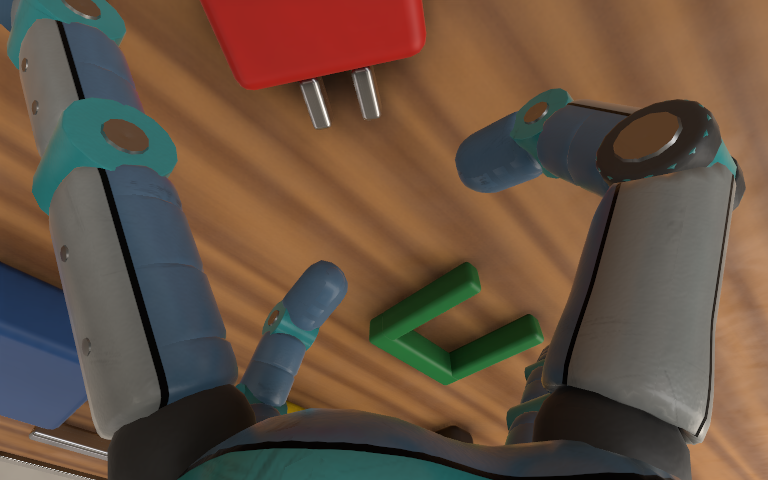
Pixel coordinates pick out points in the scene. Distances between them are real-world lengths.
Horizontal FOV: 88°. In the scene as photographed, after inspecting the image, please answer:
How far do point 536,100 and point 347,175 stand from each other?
0.172 meters

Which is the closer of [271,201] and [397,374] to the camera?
[271,201]

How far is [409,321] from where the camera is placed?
305mm

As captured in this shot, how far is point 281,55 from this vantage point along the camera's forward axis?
0.569 feet

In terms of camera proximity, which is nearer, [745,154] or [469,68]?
[469,68]

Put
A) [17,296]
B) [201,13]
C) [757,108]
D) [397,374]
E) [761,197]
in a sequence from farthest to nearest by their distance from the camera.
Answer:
[397,374], [17,296], [761,197], [757,108], [201,13]

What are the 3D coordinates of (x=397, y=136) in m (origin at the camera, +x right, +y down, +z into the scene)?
(0.008, -0.059, 0.230)

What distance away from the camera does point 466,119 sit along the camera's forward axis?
0.223 metres

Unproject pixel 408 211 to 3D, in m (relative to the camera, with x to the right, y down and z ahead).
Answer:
(0.016, -0.019, 0.266)

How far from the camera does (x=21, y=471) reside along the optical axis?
2.470m

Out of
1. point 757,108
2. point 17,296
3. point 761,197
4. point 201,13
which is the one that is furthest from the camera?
point 17,296

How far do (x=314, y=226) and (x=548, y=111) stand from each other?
0.695 feet

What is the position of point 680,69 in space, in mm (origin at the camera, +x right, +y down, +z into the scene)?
(150, -86, 203)

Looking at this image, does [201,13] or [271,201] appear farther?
[271,201]

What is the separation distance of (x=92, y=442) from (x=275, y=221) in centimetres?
44.9

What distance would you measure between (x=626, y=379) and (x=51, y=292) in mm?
394

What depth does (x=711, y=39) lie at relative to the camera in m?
0.193

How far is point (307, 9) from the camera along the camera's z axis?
0.162 m

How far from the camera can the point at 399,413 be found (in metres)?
0.457

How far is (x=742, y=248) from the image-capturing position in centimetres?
28.2

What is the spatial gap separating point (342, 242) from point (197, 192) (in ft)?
0.328

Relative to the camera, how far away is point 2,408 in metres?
0.357

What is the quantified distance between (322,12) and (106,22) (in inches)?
4.37
